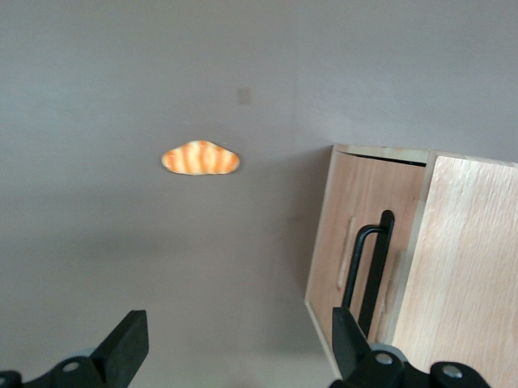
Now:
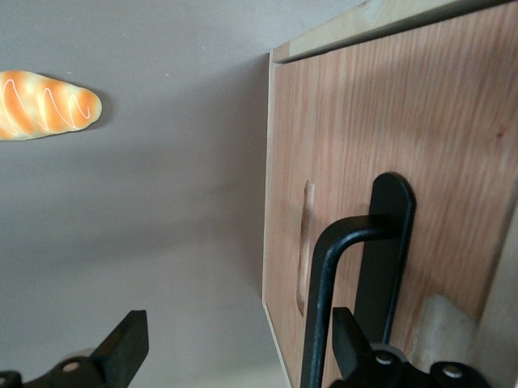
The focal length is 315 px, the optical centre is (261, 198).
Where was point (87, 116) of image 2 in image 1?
[231, 167]
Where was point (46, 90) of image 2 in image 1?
[216, 152]
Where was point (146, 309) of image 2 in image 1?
[230, 291]
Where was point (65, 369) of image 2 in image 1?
on the gripper
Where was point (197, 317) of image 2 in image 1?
[260, 303]
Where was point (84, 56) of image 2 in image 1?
[235, 136]
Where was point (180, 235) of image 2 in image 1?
[262, 244]
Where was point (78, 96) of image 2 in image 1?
[229, 156]
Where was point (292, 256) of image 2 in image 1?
[336, 260]
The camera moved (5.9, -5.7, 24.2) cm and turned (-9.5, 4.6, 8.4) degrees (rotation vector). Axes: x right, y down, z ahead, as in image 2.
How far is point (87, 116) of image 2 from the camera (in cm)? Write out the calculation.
Same point in image 1: (231, 167)
Lens distortion: small
Without the rotation = (231, 167) rotated by (9.5, -4.6, -8.4) degrees = (196, 119)
Shift in x = 196 - 87 = 109 px
Pixels from centre = 196 - 261 = -65 px
Depth = (focal length × move right - pixels from centre × move ahead) / shift = (315 × 5.9 - (-65) × 24.2) / 109 = (1858.5 - (-1573)) / 109 = 3431.5 / 109 = 31.5 cm
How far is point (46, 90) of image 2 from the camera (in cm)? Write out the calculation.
Same point in image 1: (216, 152)
Lens distortion: small
Without the rotation = (216, 152) rotated by (9.5, -4.6, -8.4) degrees = (177, 105)
Shift in x = 177 - 46 = 131 px
Pixels from centre = 177 - 261 = -84 px
Depth = (focal length × move right - pixels from centre × move ahead) / shift = (315 × 5.9 - (-84) × 24.2) / 131 = (1858.5 - (-2032.8)) / 131 = 3891.3 / 131 = 29.7 cm
